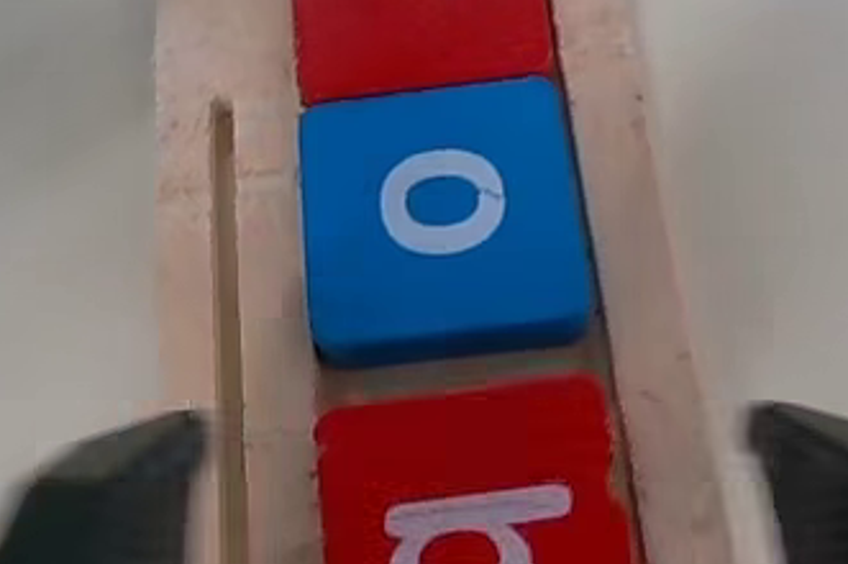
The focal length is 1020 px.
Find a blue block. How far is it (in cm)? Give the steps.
Position in the image: (441, 198)
Endpoints: (305, 238), (580, 207)
Size in the image = sqrt((580 - 305)**2 + (238 - 207)**2) = 277 px
Real size ~ 3.2 cm
Depth = focal length * real size / size in the image = 1020 * 3.2 / 277 = 11.8 cm
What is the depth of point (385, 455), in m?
0.107
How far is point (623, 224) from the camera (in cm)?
11.9
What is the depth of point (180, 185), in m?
0.127
